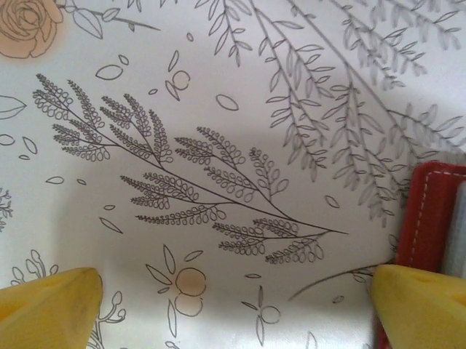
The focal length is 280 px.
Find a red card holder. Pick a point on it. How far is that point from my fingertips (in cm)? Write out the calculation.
Where the fingertips would meet: at (240, 278), depth ≈ 9.4 cm
Red card holder: at (426, 218), depth ≈ 9.1 cm
Ahead = object depth − fingertip depth = 9.1 − 9.4 = -0.3 cm
Right of the fingertips ≈ 6.0 cm
Down from the fingertips ≈ -2.0 cm
Straight-line distance = √(ahead² + right² + down²) = √((-0.3)² + 6.0² + (-2.0)²) = 6.3 cm
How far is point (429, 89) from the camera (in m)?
0.09
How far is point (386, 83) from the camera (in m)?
0.09
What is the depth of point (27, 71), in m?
0.09
